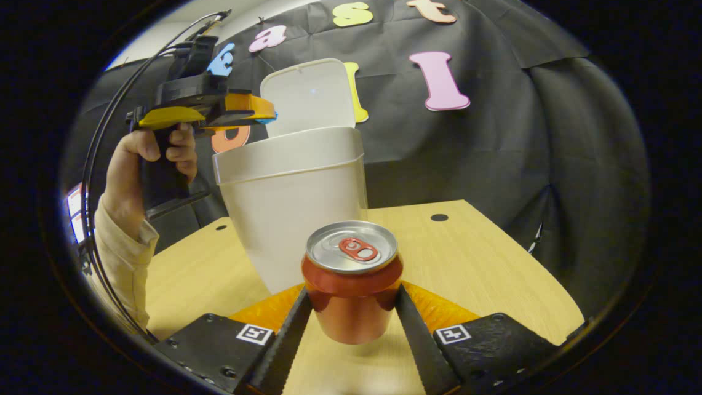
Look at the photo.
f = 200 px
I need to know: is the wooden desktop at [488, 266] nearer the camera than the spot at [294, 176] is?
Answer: No
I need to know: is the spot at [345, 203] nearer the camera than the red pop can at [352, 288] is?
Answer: No
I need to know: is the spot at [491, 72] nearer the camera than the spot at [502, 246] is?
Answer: No
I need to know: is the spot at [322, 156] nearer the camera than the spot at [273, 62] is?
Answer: Yes
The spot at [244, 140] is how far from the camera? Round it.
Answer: Around 76 cm
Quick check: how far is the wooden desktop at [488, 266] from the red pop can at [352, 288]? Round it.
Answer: Around 35 cm
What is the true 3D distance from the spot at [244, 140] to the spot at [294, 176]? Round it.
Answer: Around 74 cm
